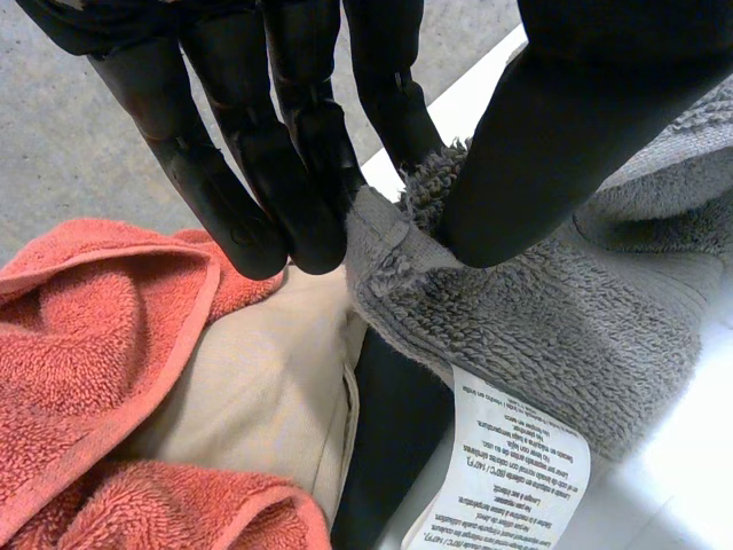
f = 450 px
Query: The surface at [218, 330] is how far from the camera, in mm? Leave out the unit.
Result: 226
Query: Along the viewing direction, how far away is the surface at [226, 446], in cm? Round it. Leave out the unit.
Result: 18
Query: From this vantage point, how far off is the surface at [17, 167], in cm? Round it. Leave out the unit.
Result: 51
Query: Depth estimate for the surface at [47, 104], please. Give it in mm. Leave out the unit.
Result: 490
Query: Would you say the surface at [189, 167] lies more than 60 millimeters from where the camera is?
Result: Yes.
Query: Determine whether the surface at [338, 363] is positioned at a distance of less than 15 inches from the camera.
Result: Yes.
